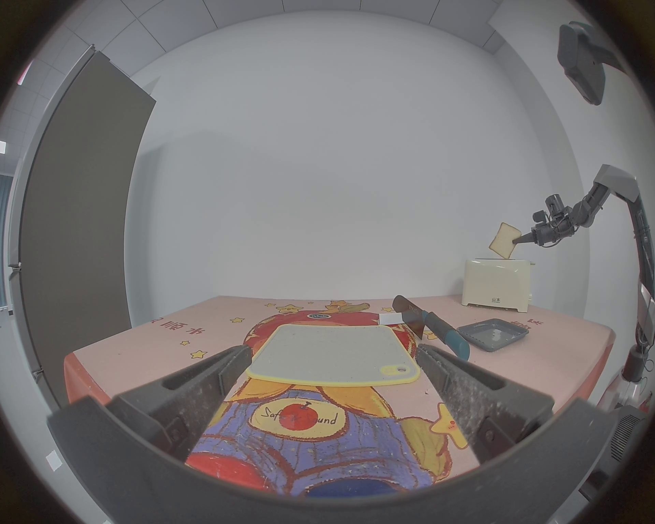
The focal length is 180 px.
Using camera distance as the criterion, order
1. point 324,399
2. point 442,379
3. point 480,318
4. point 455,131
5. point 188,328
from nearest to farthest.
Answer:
1. point 442,379
2. point 324,399
3. point 188,328
4. point 480,318
5. point 455,131

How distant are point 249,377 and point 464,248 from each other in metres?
0.855

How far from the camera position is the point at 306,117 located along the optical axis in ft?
2.108

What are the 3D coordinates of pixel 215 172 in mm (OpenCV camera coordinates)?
(-492, -388, 654)

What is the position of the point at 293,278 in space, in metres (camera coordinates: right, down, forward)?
(-0.124, 0.065, 0.662)

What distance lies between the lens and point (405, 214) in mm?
654

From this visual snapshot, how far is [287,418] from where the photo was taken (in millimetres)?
148

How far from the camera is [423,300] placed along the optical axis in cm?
60.5

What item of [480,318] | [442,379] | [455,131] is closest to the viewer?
[442,379]

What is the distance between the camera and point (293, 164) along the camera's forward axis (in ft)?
2.138

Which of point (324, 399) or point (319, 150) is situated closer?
point (324, 399)

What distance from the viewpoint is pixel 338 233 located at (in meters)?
0.657

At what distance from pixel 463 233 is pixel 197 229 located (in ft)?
3.787

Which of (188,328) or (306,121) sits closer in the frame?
(188,328)

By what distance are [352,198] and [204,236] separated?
629 millimetres

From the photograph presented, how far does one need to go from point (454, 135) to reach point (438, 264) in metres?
0.636

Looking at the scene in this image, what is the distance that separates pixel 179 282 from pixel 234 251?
0.329m

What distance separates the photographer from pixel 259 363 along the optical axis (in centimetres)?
24.6

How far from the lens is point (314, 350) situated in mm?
295

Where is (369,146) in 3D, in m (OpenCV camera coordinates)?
(0.177, -0.473, 0.644)

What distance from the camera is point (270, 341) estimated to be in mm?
324

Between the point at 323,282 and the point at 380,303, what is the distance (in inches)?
8.62

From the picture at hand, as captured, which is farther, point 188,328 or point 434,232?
point 434,232
